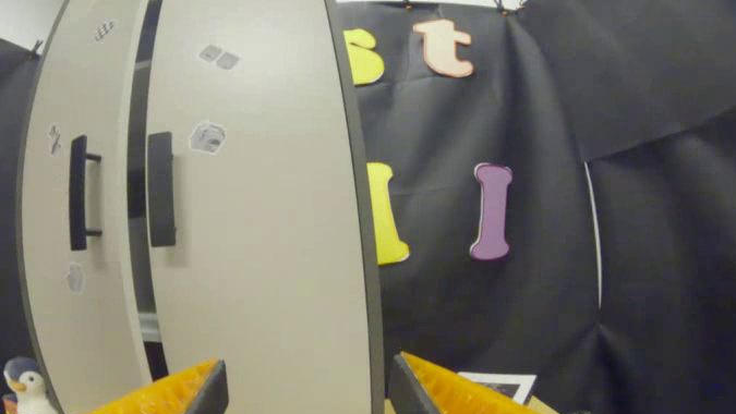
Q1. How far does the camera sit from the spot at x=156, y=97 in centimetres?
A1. 36.5cm.

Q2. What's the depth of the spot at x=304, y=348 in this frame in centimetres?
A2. 35.7cm.

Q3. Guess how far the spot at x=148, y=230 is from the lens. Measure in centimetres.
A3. 33.9cm.

